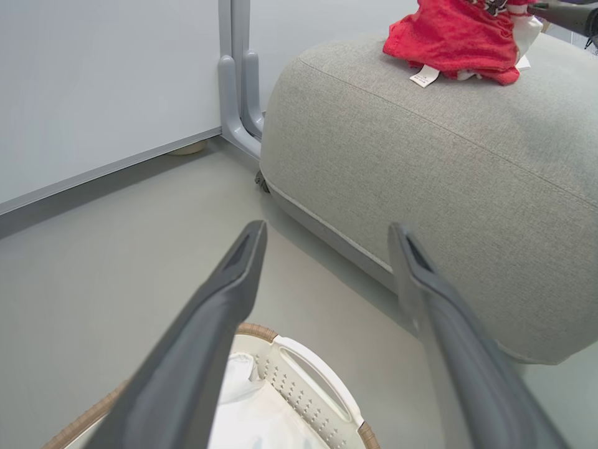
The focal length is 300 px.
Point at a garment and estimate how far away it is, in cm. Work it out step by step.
Position in the image: (455, 36)
Endpoints: (385, 42), (531, 42)
Apparent size = 531 - 385 = 146 px
Physical size: about 17.9 cm
Depth = focal length * physical size / apparent size = 300 * 17.9 / 146 = 36.8 cm
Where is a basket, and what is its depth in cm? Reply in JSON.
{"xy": [327, 409], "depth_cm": 31.8}
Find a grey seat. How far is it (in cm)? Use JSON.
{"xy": [513, 169], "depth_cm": 32.5}
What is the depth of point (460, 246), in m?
0.37
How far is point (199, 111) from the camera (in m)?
0.67
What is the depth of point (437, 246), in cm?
38.9
